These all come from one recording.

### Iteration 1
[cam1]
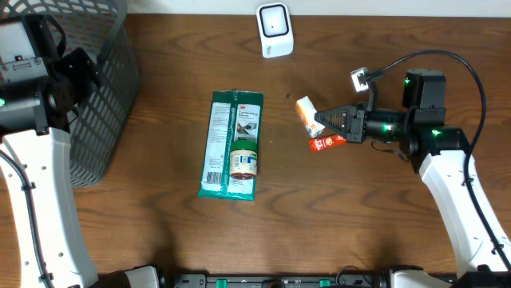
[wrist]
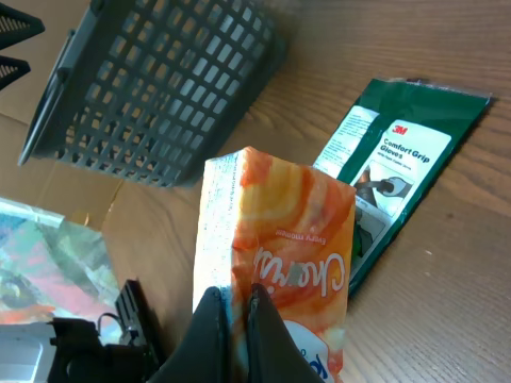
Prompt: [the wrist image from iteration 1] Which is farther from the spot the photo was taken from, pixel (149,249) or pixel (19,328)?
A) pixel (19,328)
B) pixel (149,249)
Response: B


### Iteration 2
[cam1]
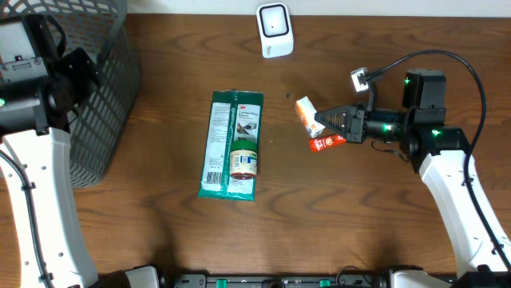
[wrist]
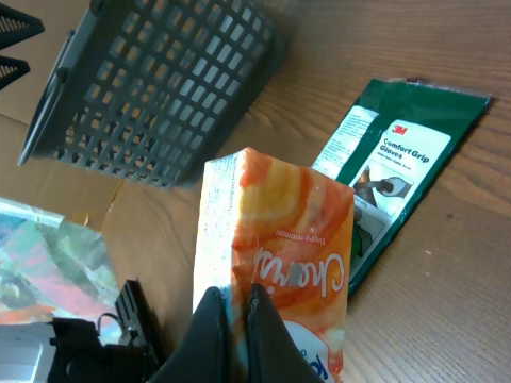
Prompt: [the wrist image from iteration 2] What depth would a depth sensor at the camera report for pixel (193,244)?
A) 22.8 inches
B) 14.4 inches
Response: A

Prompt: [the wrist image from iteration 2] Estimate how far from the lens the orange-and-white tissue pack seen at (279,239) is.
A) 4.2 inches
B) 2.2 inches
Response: A

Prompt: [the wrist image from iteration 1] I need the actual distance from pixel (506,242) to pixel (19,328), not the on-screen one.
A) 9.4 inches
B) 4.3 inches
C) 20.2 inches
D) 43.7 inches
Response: C

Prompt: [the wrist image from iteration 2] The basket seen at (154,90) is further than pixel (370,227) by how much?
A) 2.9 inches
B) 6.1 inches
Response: B

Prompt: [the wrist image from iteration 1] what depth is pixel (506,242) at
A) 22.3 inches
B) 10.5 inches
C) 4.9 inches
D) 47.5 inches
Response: B

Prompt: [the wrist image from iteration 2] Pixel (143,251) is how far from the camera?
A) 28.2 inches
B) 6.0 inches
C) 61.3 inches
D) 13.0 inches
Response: A

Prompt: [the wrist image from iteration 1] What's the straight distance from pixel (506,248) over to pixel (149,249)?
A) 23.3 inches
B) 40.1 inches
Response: A

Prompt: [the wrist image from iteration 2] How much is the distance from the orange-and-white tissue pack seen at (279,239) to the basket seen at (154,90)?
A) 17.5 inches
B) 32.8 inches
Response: A

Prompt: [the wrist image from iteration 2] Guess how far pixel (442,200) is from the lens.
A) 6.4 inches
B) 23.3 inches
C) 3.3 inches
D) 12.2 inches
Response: D

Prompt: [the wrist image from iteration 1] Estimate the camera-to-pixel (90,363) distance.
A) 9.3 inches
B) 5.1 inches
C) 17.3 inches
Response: C

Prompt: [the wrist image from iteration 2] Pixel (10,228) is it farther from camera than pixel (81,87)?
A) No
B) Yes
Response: B

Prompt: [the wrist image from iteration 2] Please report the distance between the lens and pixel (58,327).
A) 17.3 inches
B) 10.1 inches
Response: A

